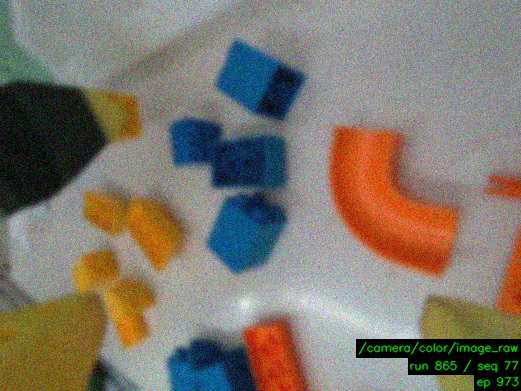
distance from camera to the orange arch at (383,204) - 16 centimetres.
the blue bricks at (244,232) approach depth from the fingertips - 9 centimetres.
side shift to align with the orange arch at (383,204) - 6 centimetres right.
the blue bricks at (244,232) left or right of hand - Left.
